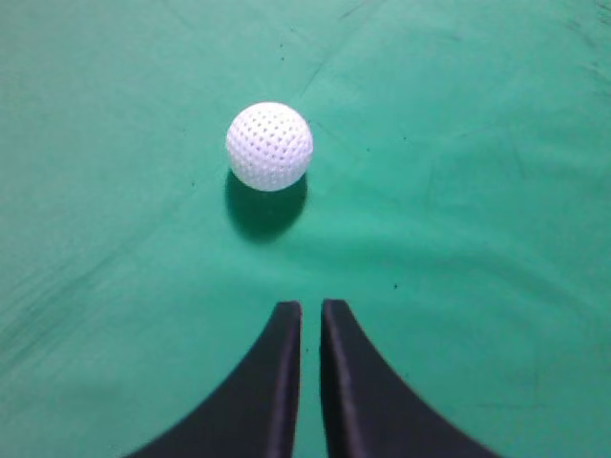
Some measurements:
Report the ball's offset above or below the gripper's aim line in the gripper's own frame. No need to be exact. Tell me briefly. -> A correction of 3 cm up.
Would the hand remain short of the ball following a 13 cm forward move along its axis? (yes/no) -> no
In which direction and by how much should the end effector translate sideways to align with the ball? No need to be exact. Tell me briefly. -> It's 2 cm to the left.
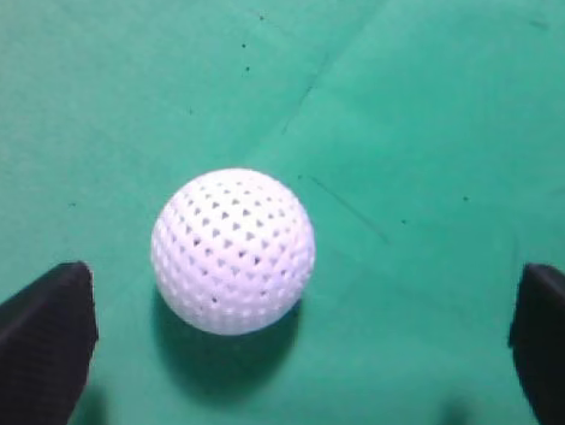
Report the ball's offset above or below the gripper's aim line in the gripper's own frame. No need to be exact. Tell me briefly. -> A correction of 1 cm up.
